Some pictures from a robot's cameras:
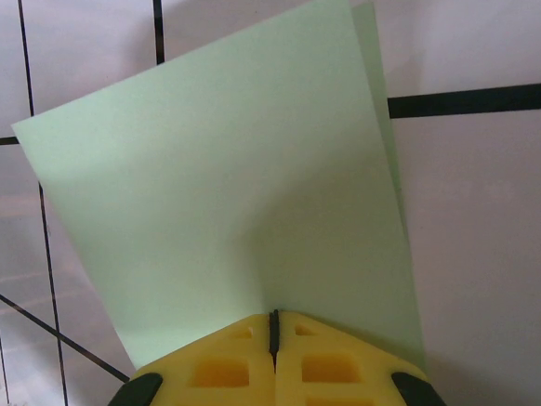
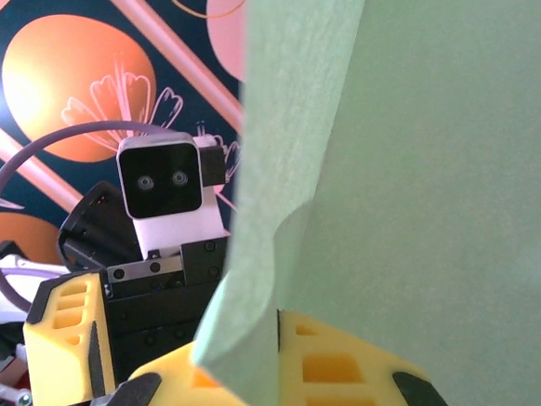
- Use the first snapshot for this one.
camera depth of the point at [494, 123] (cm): 6.1
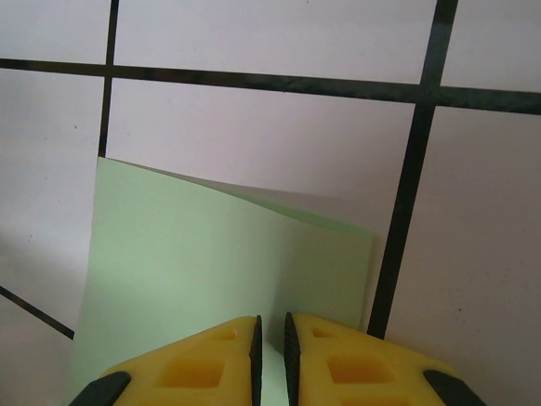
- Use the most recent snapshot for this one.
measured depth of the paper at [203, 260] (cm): 10.7
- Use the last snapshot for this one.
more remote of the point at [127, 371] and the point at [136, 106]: point at [136, 106]
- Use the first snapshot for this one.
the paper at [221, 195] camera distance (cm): 9.1
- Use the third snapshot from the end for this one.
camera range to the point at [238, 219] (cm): 9.0
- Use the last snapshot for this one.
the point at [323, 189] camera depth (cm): 8.8
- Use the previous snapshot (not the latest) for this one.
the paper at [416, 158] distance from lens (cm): 17.5
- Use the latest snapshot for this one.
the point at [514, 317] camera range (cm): 7.1
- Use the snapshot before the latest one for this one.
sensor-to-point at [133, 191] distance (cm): 19.7
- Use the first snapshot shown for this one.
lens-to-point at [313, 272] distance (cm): 8.3
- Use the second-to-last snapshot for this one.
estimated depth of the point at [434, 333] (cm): 17.0
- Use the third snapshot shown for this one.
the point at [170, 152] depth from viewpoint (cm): 11.0
